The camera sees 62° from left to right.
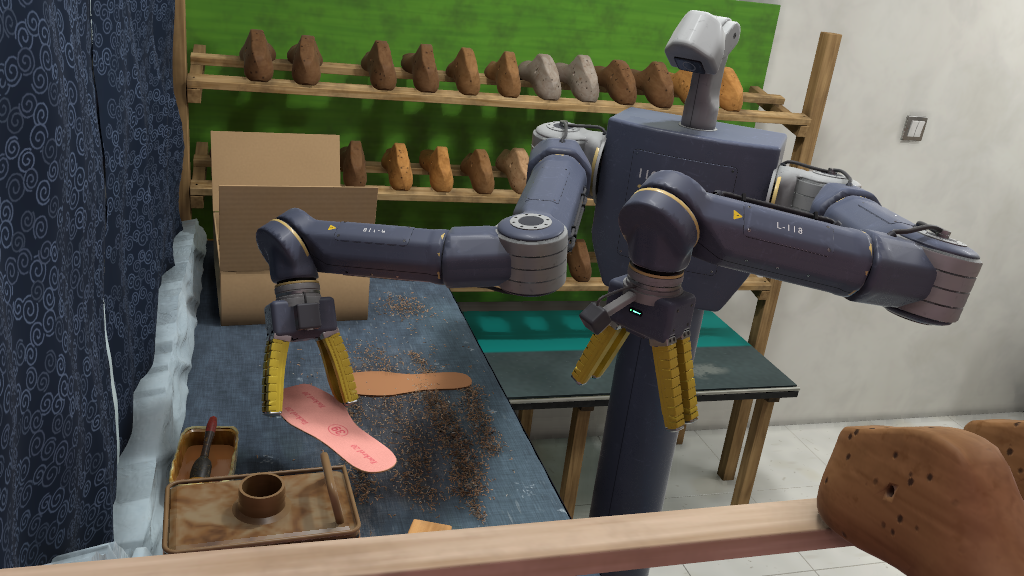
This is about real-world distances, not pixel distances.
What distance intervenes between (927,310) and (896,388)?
8.934 ft

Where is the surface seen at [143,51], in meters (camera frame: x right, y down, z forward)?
(-0.603, -0.387, 1.405)

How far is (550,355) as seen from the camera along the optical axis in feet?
8.352

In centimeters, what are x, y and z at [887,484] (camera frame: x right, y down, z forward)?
(23.4, 12.3, 53.6)

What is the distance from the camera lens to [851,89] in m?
2.876

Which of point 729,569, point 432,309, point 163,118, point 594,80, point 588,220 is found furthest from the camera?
point 588,220

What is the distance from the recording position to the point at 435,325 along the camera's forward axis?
1796mm

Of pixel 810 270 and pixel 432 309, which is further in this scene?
pixel 432 309

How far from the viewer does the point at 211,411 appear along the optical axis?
139.4 cm

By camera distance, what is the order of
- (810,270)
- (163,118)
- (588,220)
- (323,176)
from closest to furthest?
(810,270) → (163,118) → (323,176) → (588,220)

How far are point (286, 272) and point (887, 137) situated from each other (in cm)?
246.6

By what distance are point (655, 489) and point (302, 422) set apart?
84.1 cm

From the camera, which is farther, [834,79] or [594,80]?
[834,79]

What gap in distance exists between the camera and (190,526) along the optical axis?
30.36 inches

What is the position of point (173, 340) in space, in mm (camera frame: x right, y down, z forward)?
(-579, 90, 1467)

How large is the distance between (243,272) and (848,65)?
7.003 ft

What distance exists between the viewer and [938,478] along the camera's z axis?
50.0 cm

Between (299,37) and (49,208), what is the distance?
5.667 ft

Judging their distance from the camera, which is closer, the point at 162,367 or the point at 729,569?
the point at 162,367

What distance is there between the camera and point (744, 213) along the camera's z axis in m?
0.939

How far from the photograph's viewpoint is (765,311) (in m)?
2.730

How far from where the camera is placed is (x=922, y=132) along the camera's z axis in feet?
9.877

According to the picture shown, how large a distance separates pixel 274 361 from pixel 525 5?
160.8 cm
